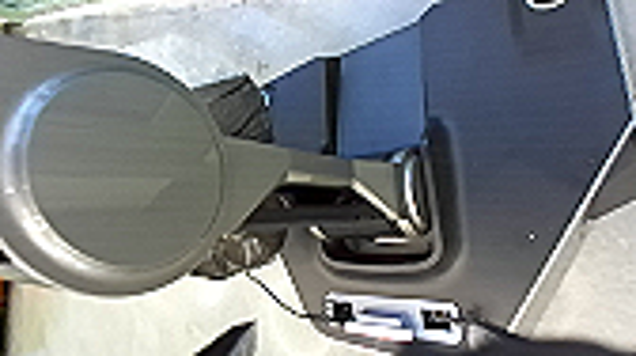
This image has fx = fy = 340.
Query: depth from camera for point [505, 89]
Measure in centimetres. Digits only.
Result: 43.7
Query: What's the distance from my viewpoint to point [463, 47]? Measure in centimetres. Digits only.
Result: 47.5
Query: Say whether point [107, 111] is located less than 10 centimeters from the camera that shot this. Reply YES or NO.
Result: NO
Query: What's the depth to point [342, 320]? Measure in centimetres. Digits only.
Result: 56.3
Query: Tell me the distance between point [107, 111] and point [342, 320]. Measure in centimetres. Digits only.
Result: 48.6
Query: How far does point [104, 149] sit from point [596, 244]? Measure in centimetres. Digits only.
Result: 75.3
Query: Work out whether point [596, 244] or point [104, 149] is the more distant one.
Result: point [596, 244]
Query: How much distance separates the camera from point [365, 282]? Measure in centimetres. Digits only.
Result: 53.7
